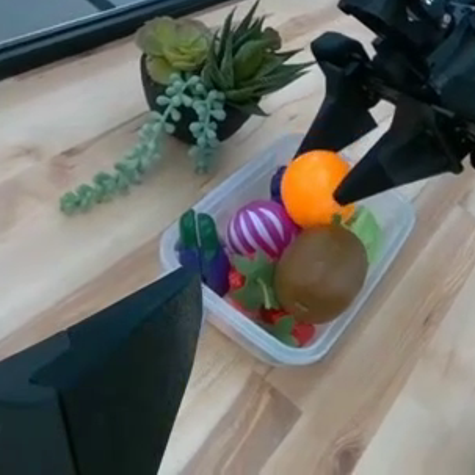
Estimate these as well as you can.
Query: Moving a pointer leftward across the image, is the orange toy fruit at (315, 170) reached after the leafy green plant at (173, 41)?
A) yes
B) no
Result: B
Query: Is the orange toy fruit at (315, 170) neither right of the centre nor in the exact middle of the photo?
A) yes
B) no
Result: B
